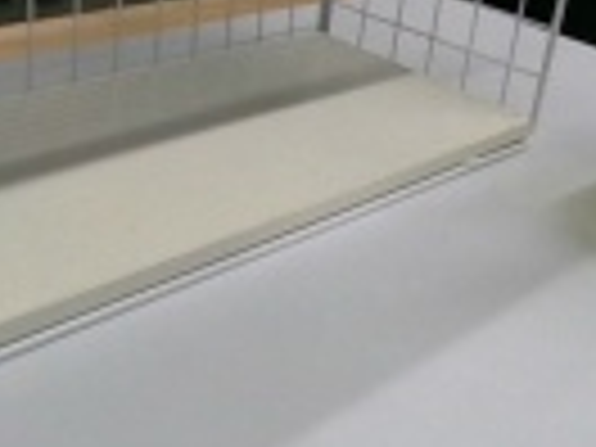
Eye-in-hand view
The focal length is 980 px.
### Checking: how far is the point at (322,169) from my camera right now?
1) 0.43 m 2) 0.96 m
1

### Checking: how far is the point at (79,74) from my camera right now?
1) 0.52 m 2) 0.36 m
1

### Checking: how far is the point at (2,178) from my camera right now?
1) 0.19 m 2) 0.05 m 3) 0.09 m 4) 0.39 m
4

